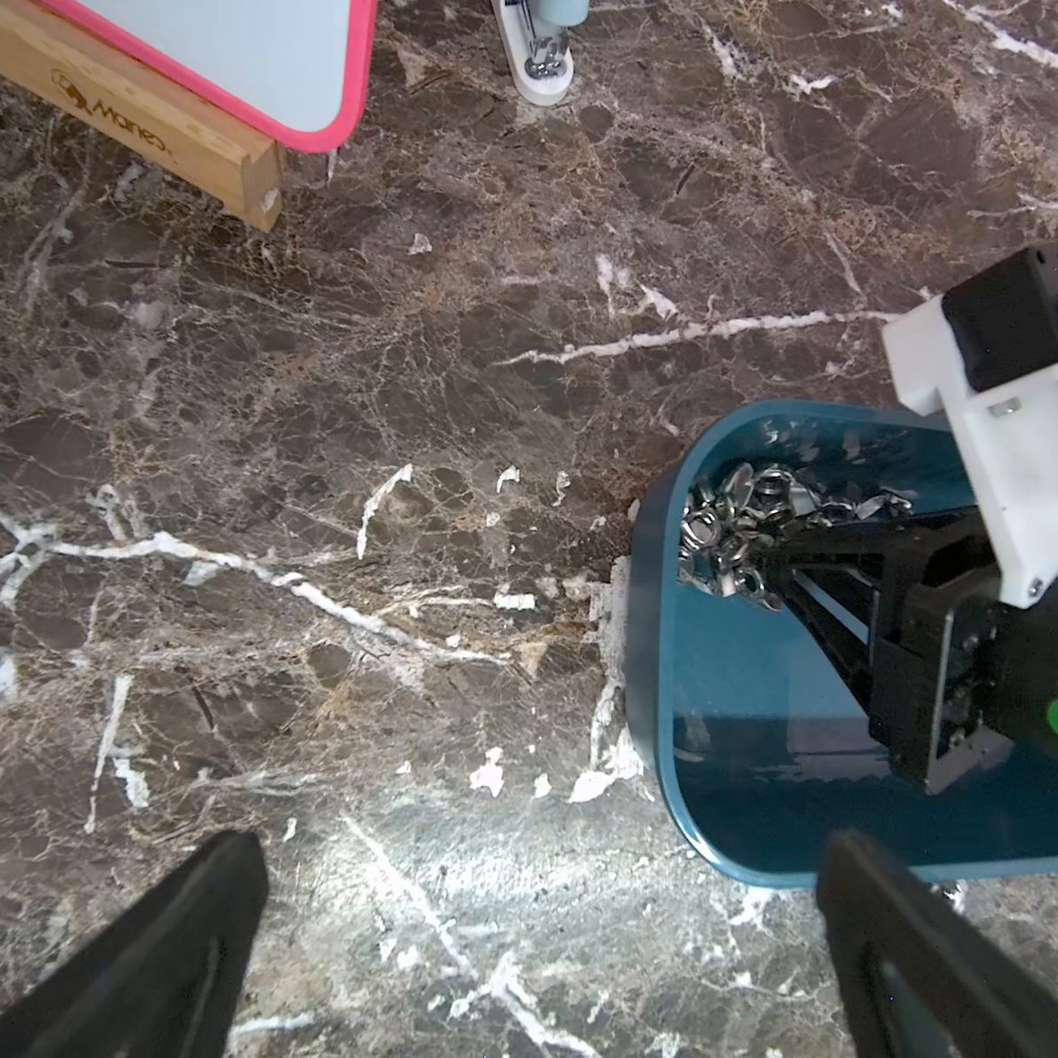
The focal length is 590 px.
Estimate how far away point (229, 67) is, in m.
0.181
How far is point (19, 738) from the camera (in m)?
0.217
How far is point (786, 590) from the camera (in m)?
0.241
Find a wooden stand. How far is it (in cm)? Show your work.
Pixel: (9, 34)
Endpoints: (73, 116), (113, 48)
Size in the image = √((113 - 73)² + (116 - 48)²) = 79 px
Physical size ≈ 2.4 cm
Distance from the camera = focal length · physical size / size in the image = 590 · 2.4 / 79 = 17.9 cm
